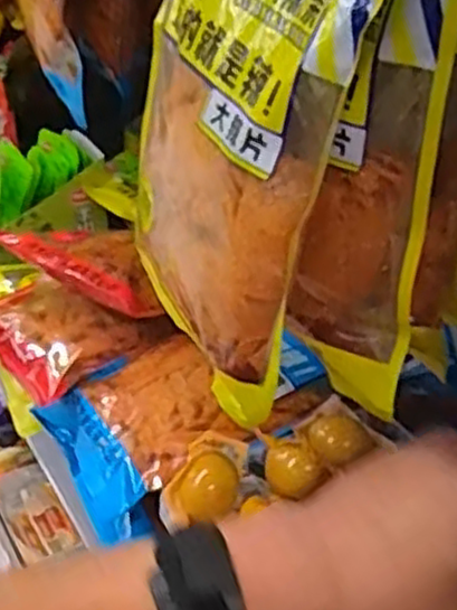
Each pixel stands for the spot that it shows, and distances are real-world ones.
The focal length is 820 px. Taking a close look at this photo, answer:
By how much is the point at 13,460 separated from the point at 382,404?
1.959 ft

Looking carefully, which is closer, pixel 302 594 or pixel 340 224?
pixel 302 594

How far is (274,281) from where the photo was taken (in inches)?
16.32

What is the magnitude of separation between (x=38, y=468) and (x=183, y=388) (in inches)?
14.39

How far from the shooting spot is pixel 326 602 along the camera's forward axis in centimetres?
35.1

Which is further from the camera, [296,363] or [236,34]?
[296,363]

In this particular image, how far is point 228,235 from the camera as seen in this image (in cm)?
42.0

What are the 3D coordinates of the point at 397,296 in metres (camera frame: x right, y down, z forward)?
(0.089, -0.005, 0.433)

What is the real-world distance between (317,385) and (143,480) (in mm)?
152

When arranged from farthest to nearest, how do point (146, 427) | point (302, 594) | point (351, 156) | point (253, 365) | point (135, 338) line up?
point (135, 338) > point (146, 427) > point (253, 365) > point (351, 156) > point (302, 594)

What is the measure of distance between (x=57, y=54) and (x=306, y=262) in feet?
1.398

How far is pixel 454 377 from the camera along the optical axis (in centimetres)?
74.2

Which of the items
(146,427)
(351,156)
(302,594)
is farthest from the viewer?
(146,427)

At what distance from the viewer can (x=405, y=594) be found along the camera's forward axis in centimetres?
36.0

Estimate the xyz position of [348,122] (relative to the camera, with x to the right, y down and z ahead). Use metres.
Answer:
(0.057, -0.087, 0.391)

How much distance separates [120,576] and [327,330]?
0.190 metres

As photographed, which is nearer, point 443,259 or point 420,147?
point 420,147

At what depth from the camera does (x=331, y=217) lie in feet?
1.400

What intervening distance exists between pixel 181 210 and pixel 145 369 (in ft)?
0.815

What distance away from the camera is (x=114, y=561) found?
357 millimetres

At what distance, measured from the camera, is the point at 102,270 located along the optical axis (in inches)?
28.08

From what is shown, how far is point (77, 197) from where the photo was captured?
879 millimetres

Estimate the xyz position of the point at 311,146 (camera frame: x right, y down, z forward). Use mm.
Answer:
(38, -74, 378)
